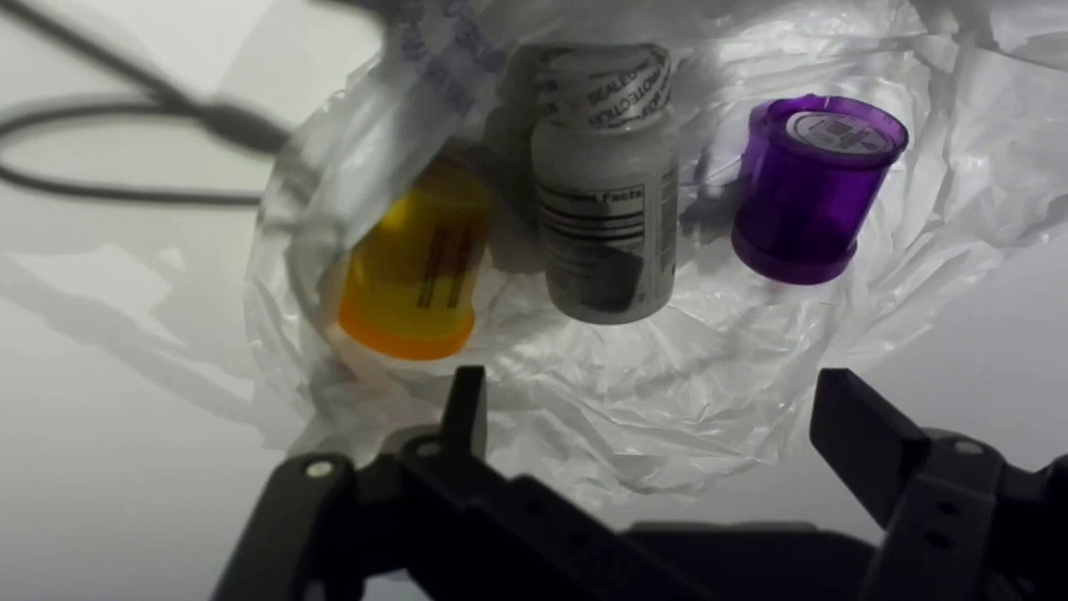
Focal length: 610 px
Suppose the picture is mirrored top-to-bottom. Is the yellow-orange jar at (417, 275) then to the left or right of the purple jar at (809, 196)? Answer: Left.
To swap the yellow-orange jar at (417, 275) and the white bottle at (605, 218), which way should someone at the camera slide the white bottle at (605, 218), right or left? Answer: Left.
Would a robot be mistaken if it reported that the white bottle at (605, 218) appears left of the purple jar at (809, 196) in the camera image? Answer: No.
